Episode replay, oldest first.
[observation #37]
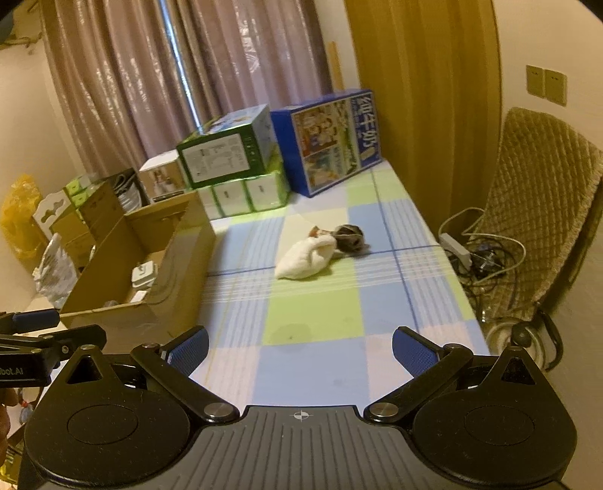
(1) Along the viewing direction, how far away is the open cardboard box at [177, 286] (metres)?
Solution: 0.413
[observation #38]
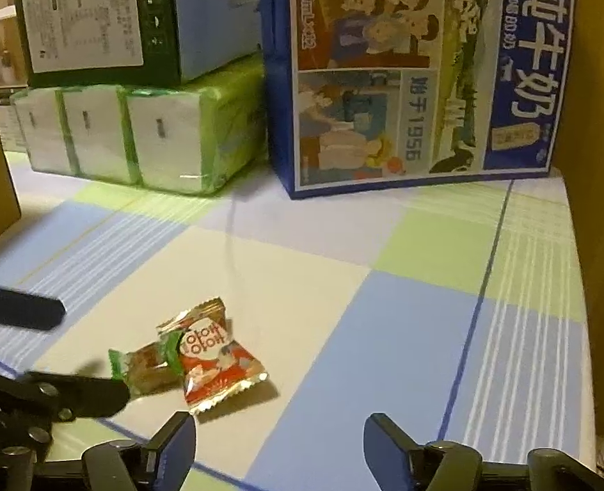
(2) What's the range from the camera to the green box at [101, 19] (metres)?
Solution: 0.350
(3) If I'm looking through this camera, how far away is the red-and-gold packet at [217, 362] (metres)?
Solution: 0.228
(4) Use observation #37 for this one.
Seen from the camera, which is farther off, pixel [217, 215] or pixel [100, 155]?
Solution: pixel [100, 155]
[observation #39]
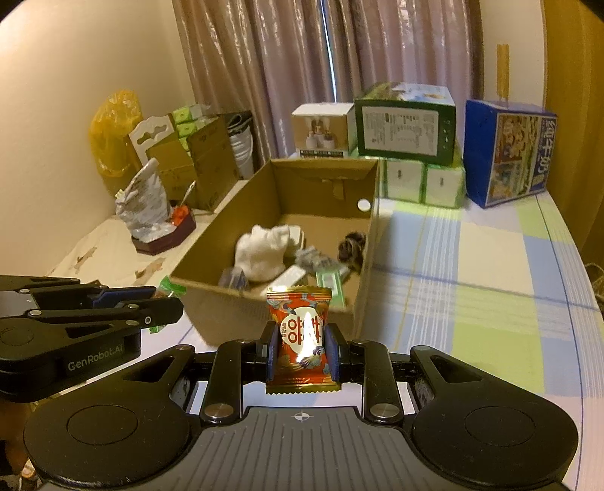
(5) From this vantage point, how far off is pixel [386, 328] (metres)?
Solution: 0.364
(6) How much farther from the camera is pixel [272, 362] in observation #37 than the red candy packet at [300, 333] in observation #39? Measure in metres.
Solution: 0.232
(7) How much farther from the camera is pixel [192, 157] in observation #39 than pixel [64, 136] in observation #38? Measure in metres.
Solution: 0.707
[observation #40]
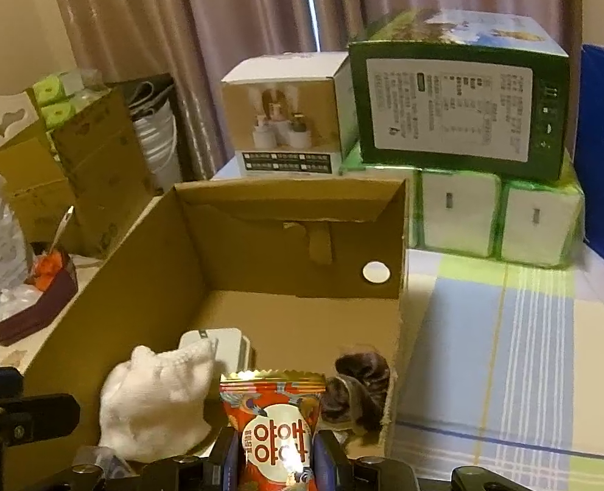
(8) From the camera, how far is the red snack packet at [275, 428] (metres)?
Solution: 0.135
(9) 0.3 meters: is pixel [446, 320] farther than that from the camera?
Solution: yes
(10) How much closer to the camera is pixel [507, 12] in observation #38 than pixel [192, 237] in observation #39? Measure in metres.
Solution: 0.746
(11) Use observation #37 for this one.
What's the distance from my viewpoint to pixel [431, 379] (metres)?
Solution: 0.068
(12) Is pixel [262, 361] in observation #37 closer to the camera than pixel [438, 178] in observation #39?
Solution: yes
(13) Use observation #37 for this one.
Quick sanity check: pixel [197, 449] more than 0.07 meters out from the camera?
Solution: no
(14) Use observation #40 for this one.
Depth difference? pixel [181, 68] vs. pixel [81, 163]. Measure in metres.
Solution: 0.425
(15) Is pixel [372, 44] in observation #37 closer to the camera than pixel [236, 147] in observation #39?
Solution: yes
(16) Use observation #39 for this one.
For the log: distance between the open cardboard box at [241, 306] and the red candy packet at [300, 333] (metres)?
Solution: 0.153
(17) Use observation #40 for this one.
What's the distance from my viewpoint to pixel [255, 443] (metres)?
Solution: 0.130
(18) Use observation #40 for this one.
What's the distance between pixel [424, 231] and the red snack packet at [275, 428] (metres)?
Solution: 0.374
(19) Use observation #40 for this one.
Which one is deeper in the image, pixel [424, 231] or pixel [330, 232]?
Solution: pixel [424, 231]
